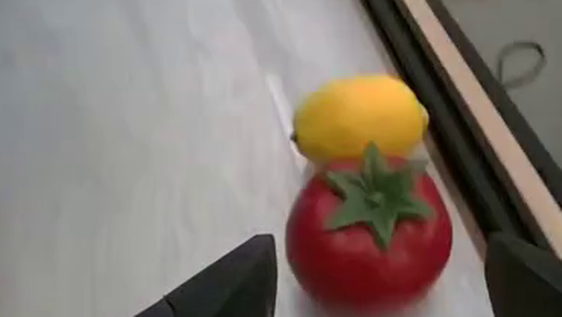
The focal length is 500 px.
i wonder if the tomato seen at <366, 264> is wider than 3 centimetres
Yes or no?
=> Yes
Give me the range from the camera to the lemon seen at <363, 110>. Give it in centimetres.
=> Around 23.9 centimetres
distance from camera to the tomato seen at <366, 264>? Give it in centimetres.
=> Around 18.5 centimetres
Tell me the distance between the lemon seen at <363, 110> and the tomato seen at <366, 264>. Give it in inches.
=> Around 3.3 inches
